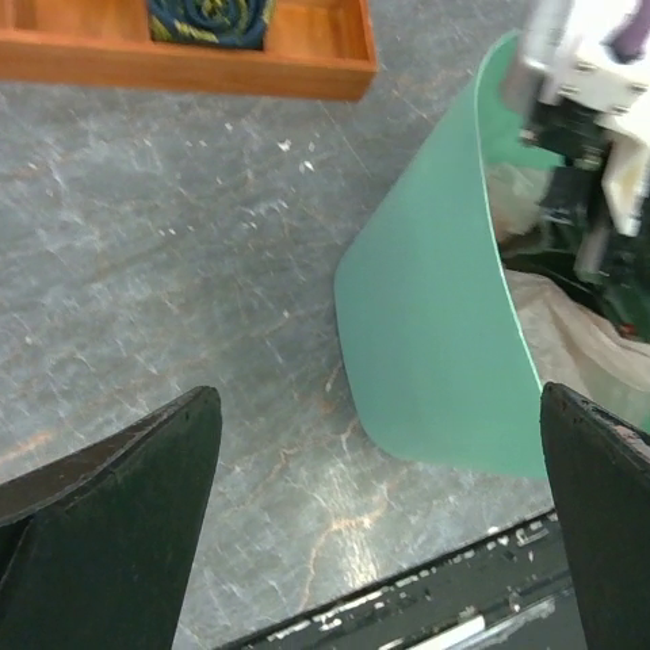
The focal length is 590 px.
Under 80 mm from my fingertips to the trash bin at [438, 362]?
no

